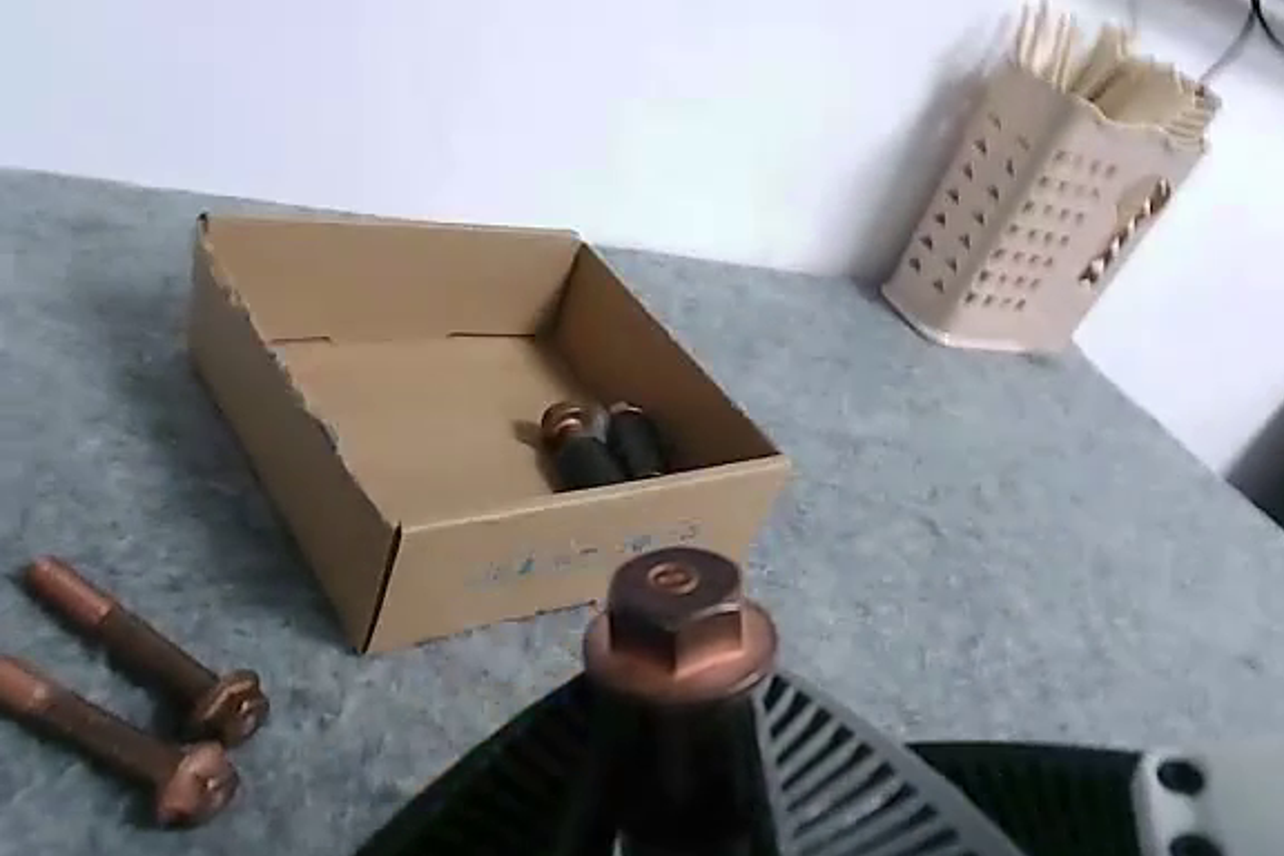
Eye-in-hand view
Would the cardboard box seen at <569, 567> go between two walls 30 centimetres apart? (yes/no) Answer: yes
Which lies at the greater depth: the bolt seen at <681, 627> or the cardboard box seen at <569, 567>? Answer: cardboard box
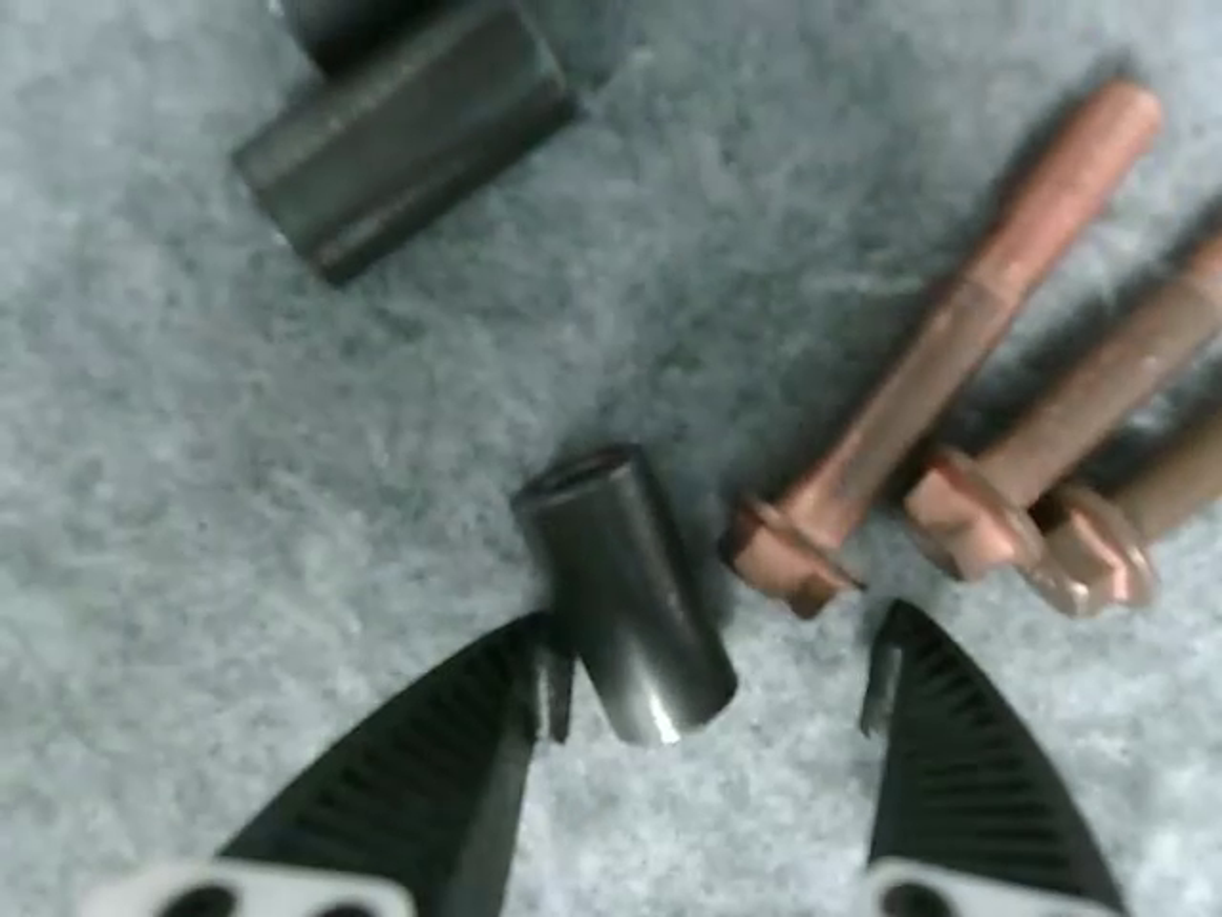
Would the dark sleeve seen at <627, 614> go between two walls 4 centimetres apart? (yes/no) Answer: yes
